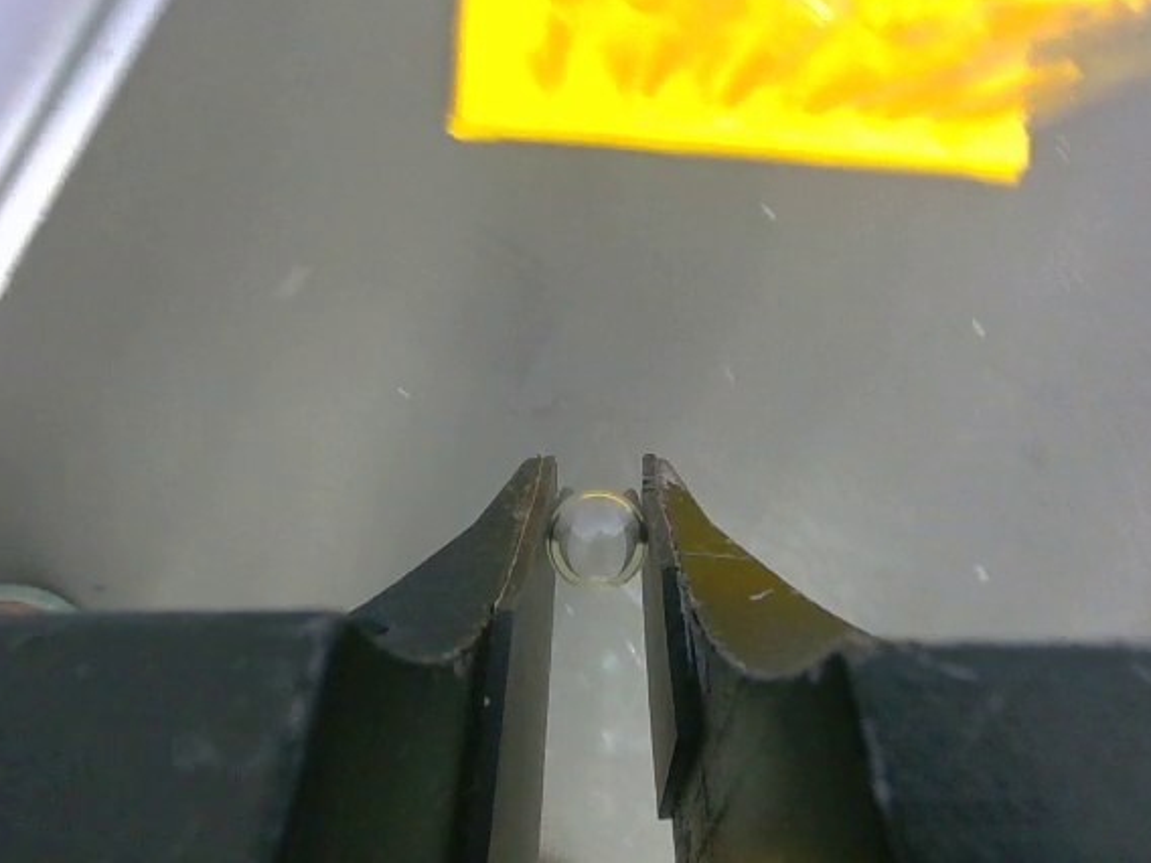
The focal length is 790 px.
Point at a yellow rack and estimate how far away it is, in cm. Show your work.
Pixel: (726, 84)
Opposite edges: (456, 37), (1072, 37)
Size in the image = 1072 - 456 = 616 px
Real size ≈ 21.8 cm
Depth = focal length * real size / size in the image = 790 * 21.8 / 616 = 28.0 cm
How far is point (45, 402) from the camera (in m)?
0.30
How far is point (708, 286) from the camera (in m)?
0.33
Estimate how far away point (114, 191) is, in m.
0.30
